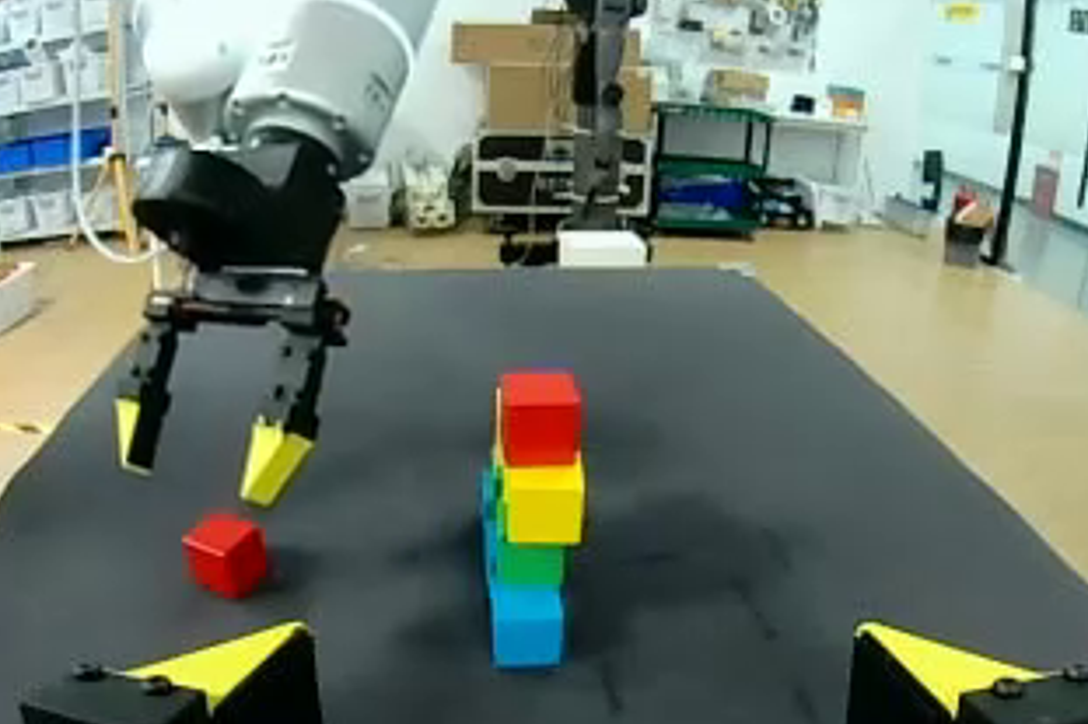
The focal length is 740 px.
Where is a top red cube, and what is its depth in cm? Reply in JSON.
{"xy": [537, 400], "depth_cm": 29.7}
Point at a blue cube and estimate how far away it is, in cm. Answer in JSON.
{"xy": [530, 613], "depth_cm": 30.7}
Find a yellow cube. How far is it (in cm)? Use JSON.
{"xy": [544, 498], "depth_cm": 29.4}
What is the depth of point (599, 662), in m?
0.320
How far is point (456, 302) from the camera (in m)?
0.741
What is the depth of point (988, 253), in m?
4.205
